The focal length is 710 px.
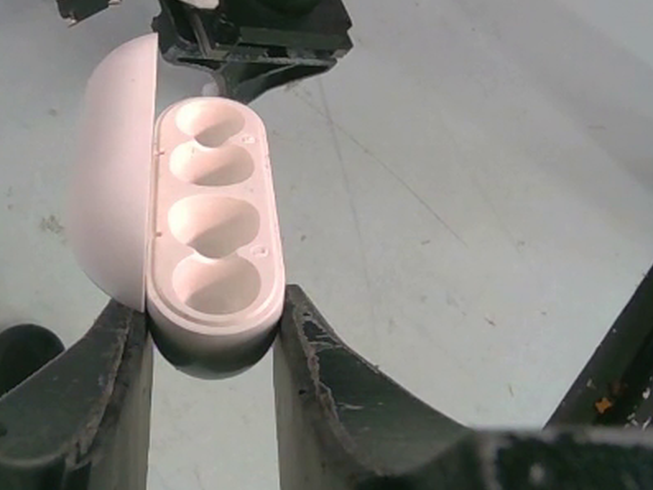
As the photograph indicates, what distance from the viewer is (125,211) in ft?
0.38

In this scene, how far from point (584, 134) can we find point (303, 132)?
0.659 ft

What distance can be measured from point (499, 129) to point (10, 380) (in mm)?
341

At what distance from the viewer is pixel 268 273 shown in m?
0.12

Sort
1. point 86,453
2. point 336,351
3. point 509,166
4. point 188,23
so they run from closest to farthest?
point 86,453 → point 336,351 → point 188,23 → point 509,166

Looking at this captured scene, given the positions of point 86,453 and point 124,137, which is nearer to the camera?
point 86,453

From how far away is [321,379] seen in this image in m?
0.10

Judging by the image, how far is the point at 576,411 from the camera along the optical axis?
430 millimetres

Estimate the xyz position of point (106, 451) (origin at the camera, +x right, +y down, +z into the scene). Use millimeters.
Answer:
(-24, 22, 73)

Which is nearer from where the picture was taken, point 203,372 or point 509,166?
point 203,372

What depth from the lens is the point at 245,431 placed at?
359 mm

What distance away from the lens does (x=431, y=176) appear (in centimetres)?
45.4

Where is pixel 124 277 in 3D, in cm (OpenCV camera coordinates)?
(-3.4, 0.5, 11.5)

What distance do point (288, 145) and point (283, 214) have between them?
0.154ft

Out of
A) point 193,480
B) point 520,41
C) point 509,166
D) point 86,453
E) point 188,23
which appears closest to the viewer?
point 86,453

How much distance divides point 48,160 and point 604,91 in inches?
15.20

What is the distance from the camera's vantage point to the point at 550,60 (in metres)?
0.52

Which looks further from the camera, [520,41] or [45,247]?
[520,41]

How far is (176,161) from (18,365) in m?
0.23

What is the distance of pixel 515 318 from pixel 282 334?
336 millimetres

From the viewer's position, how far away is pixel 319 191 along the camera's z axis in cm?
42.5

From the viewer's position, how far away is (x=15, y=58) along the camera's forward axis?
1.302ft

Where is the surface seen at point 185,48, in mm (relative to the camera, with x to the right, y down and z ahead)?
(-60, -83, 290)
